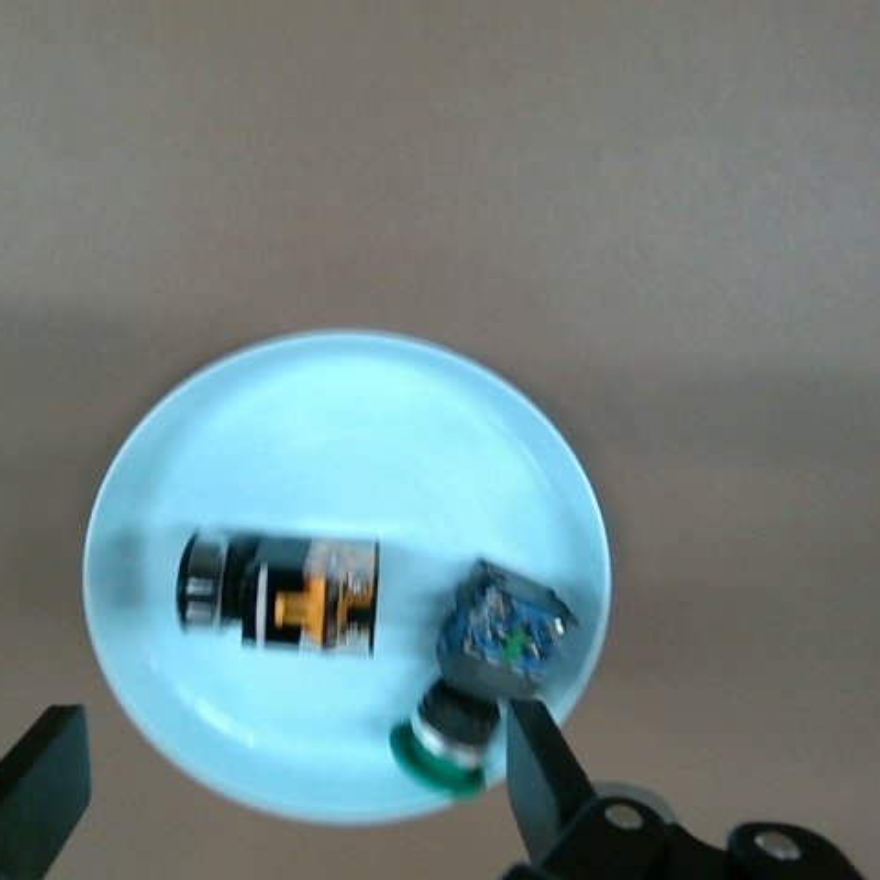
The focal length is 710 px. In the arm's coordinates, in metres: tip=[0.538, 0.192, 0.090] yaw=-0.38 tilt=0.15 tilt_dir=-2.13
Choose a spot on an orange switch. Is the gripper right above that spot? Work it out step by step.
Orange switch: at (286, 602)
Spot straight below the gripper: (320, 590)
Error right in the picture ≈ -0.011 m
Error up in the picture ≈ -0.004 m
Picture right, in the arm's axes = (cos(yaw), sin(yaw)) = (cos(-0.38), sin(-0.38)) = (0.929, -0.371)
Picture up, in the arm's axes = (-sin(yaw), cos(yaw)) = (0.371, 0.929)
Move = error right × picture right + error up × picture up = -0.011 × (0.929, -0.371) + (-0.004) × (0.371, 0.929) = (-0.012, 0.000) m
Goal = tip + move = (0.538, 0.192) + (-0.012, 0.000) = (0.526, 0.192) m
Distance to move = √((-0.012)² + 0.000²) = 0.012 m
Lined up (within 0.02 m)? 0.012 < 0.02, so yes
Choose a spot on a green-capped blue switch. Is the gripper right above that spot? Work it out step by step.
Green-capped blue switch: at (486, 662)
Spot straight below the gripper: (320, 590)
Error right in the picture ≈ 0.055 m
Error up in the picture ≈ -0.031 m
Picture right, in the arm's axes = (cos(yaw), sin(yaw)) = (cos(-0.38), sin(-0.38)) = (0.929, -0.371)
Picture up, in the arm's axes = (-sin(yaw), cos(yaw)) = (0.371, 0.929)
Move = error right × picture right + error up × picture up = 0.055 × (0.929, -0.371) + (-0.031) × (0.371, 0.929) = (0.040, -0.049) m
Goal = tip + move = (0.538, 0.192) + (0.040, -0.049) = (0.578, 0.143) m
Distance to move = √(0.040² + (-0.049)²) = 0.063 m
Lined up (within 0.02 m)? 0.063 ≥ 0.02, so no
